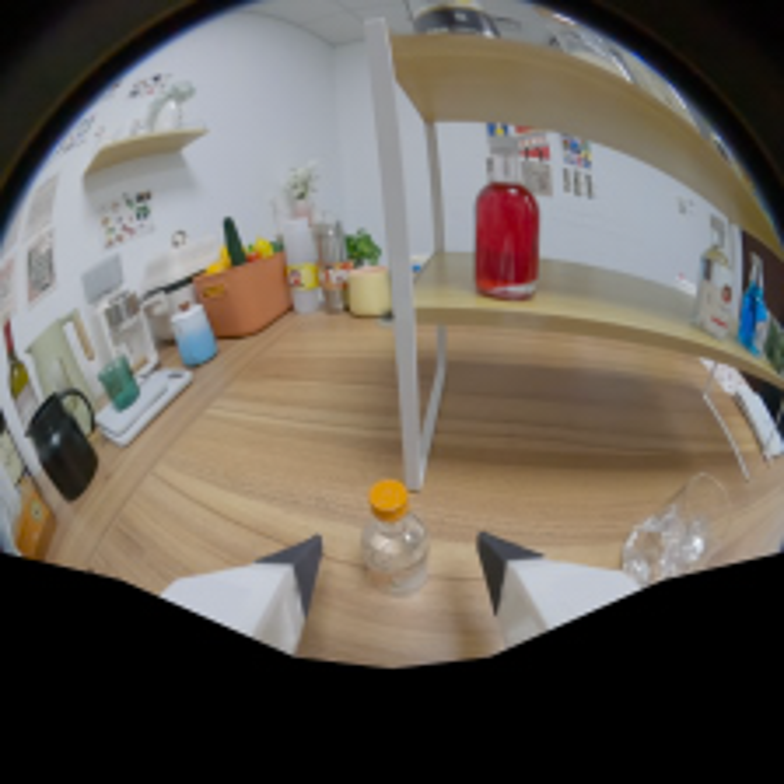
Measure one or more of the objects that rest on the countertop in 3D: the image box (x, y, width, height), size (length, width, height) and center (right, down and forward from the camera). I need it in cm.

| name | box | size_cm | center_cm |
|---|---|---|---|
| clear bottle with orange cap | [360, 480, 70, 115] | [3.5, 2.8, 9.8] | [0.3, 9.1, 15.5] |

